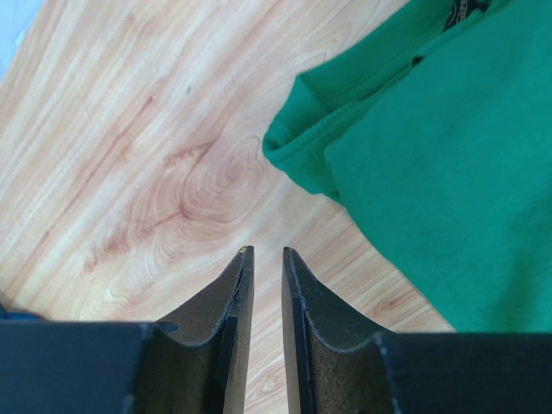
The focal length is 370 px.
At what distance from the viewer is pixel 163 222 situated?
218 millimetres

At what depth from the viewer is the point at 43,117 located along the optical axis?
23.5 cm

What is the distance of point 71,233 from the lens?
9.62 inches

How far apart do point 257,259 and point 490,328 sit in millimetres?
112

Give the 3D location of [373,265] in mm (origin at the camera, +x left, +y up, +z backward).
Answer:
(-47, -29, -182)

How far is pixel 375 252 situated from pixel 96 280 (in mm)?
180

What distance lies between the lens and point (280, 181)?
19.1 centimetres

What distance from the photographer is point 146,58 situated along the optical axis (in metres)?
0.204

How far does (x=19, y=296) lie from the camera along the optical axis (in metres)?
0.272

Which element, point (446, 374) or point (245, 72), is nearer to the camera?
point (446, 374)

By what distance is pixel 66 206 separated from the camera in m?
0.242

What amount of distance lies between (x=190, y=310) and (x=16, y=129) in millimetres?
235

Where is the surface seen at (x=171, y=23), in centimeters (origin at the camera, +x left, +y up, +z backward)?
(5.5, 9.6, -19.6)

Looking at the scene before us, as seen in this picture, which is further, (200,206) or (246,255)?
(200,206)

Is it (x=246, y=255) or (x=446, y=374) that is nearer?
(x=446, y=374)

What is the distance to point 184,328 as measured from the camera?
7.2cm

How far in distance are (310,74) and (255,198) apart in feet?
0.222
